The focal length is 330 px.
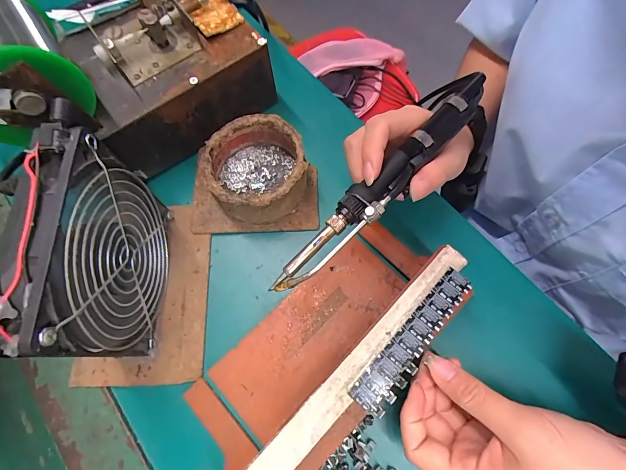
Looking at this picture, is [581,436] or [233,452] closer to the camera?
[581,436]

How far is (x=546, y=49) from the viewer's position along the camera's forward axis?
22.5 cm

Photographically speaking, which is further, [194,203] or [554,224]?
[194,203]

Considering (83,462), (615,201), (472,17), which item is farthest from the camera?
(472,17)

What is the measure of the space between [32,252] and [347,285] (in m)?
0.195

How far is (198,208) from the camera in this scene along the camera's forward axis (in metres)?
0.295

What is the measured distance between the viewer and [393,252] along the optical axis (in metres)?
0.272

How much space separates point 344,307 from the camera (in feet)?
0.850

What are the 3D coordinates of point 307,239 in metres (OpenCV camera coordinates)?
(-0.004, 0.004, 0.289)

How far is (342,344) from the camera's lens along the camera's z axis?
250mm

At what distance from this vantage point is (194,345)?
257mm

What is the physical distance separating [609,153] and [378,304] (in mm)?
174

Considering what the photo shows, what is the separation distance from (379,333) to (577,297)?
0.171m

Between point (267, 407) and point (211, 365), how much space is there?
0.170 feet

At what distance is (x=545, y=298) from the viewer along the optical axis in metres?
0.266

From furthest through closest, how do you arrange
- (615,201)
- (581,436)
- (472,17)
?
(472,17) → (615,201) → (581,436)

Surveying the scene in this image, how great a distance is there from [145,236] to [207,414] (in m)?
0.136

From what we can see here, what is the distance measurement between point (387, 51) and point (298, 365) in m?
0.641

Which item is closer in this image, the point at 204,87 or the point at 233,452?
the point at 233,452

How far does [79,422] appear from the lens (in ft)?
0.792

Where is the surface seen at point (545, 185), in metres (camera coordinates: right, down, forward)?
(0.168, -0.036, 0.242)

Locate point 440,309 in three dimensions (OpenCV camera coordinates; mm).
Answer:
(86, 50, 223)

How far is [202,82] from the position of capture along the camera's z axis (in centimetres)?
26.1
